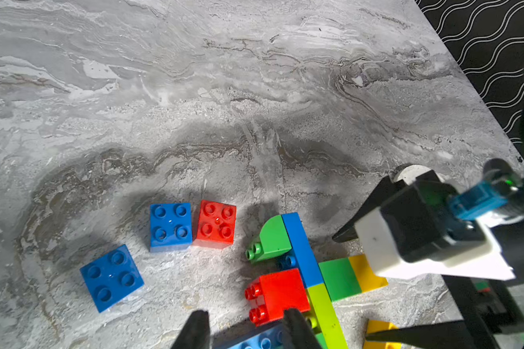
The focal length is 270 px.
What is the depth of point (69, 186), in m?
0.230
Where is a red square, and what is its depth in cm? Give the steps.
Location: (216, 225)
Opposite edges: (197, 222), (234, 229)
Span in pixels = √((234 − 197)² + (229 − 222)²) = 38 px
Actual span ≈ 3.1 cm
Distance = focal length × actual span ÷ span in pixels = 270 × 3.1 ÷ 38 = 22.0 cm
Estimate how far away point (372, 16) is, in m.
0.495
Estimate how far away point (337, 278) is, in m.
0.243
